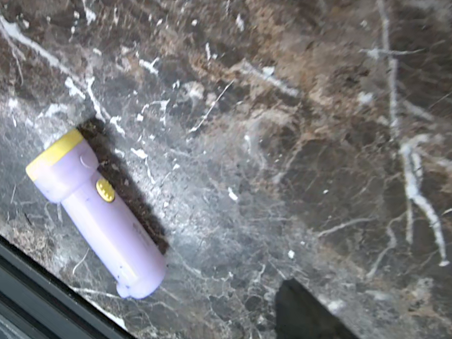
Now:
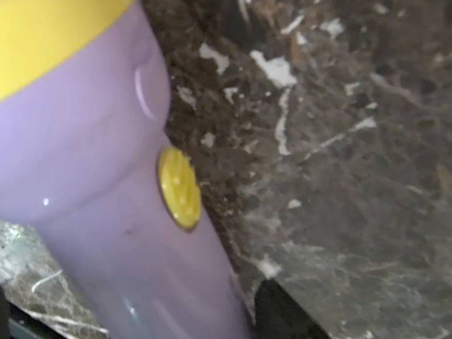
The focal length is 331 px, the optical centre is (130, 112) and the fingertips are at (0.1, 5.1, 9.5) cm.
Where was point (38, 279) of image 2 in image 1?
[75, 265]
